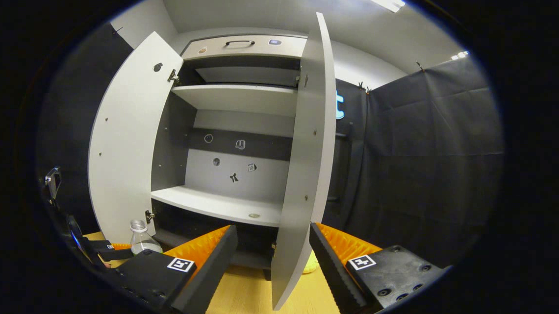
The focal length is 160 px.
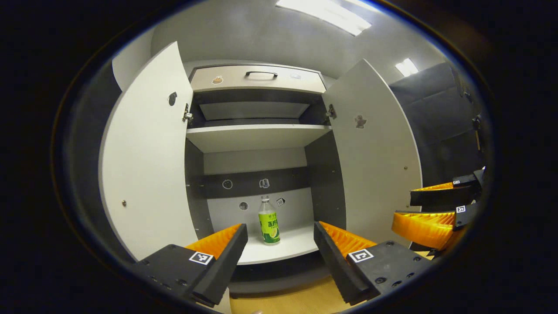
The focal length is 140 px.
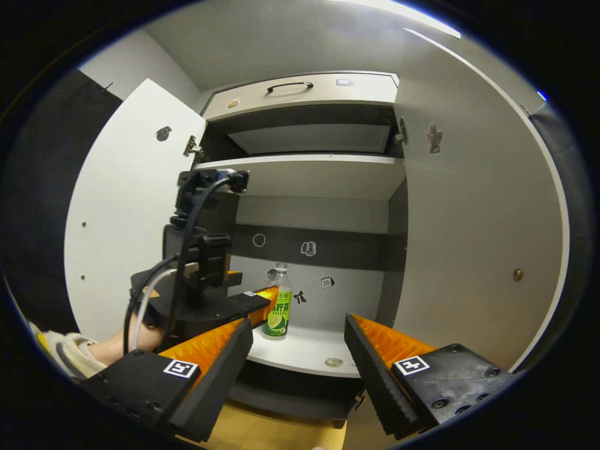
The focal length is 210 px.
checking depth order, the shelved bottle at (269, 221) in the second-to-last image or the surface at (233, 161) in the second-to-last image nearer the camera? the shelved bottle at (269, 221) in the second-to-last image
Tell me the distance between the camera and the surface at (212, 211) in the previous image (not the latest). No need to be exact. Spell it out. fifty-three centimetres
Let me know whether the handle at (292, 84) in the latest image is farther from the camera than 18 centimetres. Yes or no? yes
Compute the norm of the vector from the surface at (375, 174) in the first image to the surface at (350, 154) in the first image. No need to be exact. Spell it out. twenty-five centimetres
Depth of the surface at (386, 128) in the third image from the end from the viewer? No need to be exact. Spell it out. ninety-two centimetres
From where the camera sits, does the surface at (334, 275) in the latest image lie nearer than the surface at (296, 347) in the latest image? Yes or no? no
